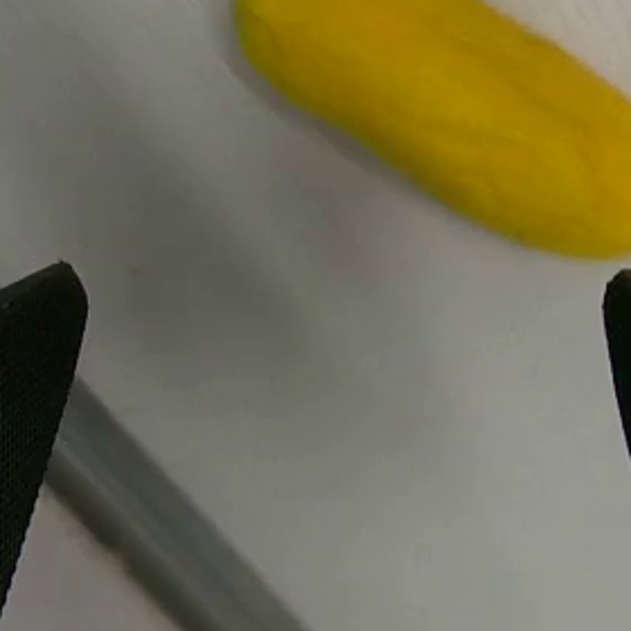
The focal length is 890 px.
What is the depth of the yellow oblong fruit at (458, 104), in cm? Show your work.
True size ≈ 4.3 cm
Endpoints: (410, 176), (513, 23)
Size in pixels = √((513 − 410)² + (176 − 23)²) = 184 px
Distance = focal length × true size / size in pixels = 890 × 4.3 / 184 = 20.8 cm
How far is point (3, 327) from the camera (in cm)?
12.0
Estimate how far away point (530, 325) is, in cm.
26.0
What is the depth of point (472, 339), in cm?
26.1
